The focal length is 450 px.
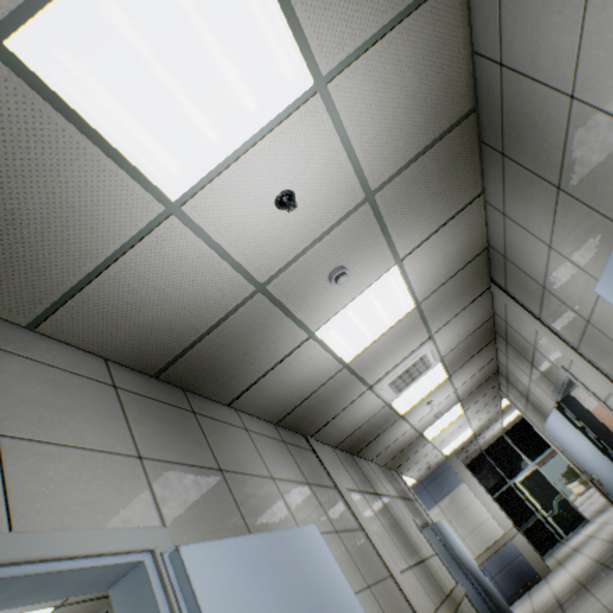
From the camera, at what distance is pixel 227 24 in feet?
5.88

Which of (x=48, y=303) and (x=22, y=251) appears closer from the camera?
(x=22, y=251)

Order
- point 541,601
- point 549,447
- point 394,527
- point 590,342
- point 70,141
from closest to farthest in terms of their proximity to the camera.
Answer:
point 70,141 → point 590,342 → point 394,527 → point 541,601 → point 549,447

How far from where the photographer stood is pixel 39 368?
87.7 inches

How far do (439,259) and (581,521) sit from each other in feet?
45.2

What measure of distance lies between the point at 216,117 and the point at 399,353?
3982 mm

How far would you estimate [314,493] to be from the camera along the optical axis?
4.44 m

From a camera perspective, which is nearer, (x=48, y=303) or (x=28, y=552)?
(x=28, y=552)

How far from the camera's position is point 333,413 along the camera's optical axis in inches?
221

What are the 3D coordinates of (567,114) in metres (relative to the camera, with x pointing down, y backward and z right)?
(-1.08, -2.42, 1.46)

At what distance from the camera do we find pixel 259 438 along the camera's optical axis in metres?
4.22

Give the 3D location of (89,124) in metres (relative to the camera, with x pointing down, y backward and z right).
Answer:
(-0.76, -1.80, -0.90)

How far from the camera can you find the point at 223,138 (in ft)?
7.09

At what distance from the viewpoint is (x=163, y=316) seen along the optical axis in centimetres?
282

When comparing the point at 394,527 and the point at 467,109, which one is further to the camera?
the point at 394,527

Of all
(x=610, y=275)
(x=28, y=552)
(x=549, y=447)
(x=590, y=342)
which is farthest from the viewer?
(x=549, y=447)

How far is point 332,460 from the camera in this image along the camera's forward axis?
5994mm

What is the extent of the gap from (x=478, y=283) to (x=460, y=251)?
102 centimetres

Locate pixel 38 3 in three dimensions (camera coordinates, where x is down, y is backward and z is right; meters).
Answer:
(-1.03, -1.44, -0.91)

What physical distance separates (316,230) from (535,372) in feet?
17.5

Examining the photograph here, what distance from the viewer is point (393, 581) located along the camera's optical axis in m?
4.66

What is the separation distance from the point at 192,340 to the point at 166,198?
119cm

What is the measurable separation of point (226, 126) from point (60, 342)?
1521 mm
